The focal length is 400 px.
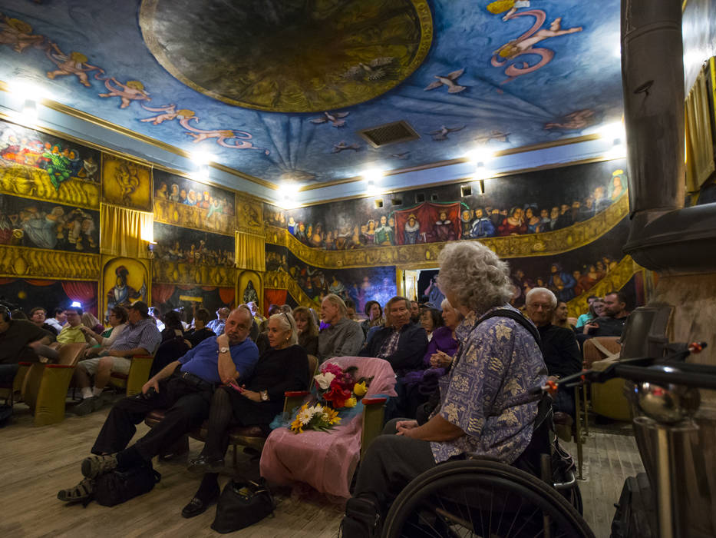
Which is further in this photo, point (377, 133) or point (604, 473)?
point (377, 133)

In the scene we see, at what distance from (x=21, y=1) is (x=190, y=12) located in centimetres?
280

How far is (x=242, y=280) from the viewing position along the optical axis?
568 inches

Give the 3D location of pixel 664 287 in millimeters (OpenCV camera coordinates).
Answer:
(1336, 82, 1794)

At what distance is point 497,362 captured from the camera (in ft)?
5.65

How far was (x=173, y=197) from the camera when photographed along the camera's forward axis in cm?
1233

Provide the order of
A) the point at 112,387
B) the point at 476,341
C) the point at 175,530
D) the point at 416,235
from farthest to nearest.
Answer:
the point at 416,235 > the point at 112,387 > the point at 175,530 > the point at 476,341

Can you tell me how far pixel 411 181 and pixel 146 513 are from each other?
13.9m

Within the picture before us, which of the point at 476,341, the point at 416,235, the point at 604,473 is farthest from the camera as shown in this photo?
the point at 416,235

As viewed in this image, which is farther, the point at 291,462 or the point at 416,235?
the point at 416,235

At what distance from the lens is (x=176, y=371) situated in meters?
3.72

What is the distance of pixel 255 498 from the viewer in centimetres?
277

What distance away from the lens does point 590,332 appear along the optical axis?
597cm

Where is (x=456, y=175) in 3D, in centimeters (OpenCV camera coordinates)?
(353, -337, 1454)

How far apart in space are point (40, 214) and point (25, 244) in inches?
31.1

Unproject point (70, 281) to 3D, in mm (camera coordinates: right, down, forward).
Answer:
(-7033, 310, 9452)

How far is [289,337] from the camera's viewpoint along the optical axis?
12.4 ft

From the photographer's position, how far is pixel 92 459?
3.04 m

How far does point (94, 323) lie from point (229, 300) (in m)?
5.08

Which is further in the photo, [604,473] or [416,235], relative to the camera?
[416,235]

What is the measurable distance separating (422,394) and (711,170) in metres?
3.63

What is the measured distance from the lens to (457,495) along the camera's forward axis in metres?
1.57

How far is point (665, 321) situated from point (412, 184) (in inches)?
551
